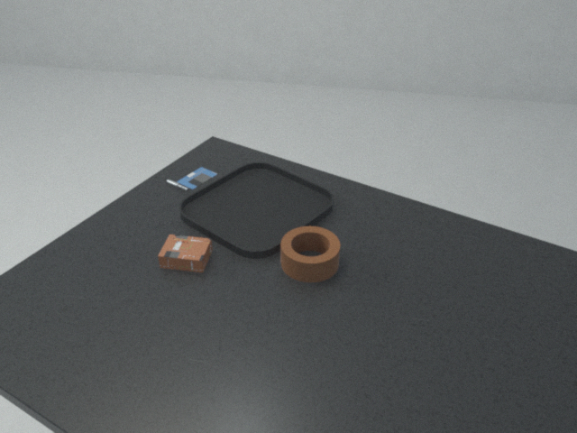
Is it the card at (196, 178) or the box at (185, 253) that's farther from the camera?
the card

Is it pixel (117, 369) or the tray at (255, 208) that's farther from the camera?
the tray at (255, 208)

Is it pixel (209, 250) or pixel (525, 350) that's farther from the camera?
pixel (209, 250)

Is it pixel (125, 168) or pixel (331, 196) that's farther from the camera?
pixel (125, 168)

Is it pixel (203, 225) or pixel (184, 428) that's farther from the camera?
pixel (203, 225)

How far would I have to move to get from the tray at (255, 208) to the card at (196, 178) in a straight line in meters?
0.199 metres

